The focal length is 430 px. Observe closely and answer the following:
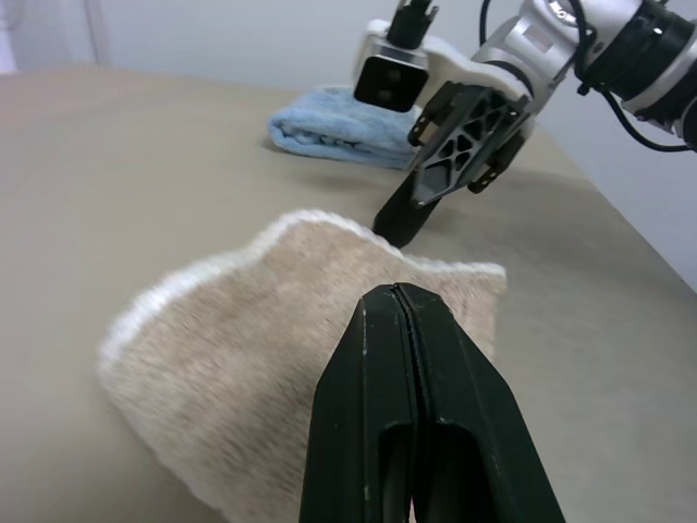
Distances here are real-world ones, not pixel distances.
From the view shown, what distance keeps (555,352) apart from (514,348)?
0.068ft

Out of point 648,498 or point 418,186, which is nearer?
point 648,498

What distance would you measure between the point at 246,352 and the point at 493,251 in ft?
0.667

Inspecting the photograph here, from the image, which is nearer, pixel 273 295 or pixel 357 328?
pixel 357 328

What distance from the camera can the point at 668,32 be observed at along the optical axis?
0.263 metres

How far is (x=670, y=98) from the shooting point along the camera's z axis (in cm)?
27.4

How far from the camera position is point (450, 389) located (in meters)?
0.062

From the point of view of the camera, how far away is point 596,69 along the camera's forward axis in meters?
0.287

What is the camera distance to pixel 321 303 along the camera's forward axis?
173mm

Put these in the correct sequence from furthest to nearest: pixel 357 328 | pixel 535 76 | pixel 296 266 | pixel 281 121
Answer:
pixel 281 121, pixel 535 76, pixel 296 266, pixel 357 328

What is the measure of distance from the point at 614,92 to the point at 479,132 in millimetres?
127

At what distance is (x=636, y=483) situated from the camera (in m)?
0.154

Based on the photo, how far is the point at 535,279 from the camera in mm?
265

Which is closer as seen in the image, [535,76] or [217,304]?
[217,304]

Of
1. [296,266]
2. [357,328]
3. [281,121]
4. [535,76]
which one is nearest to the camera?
[357,328]

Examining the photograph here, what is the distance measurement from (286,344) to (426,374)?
0.084 metres

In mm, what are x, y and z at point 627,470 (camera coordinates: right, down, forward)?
(104, 77, 158)

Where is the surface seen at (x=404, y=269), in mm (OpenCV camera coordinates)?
(26, 3, 201)

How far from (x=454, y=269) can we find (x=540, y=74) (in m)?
0.152

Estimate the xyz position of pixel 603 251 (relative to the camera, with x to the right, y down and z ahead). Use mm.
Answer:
(184, -9, 309)

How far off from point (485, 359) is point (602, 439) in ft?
0.452

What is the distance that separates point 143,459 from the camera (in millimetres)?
132

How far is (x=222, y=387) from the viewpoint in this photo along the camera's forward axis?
0.426ft
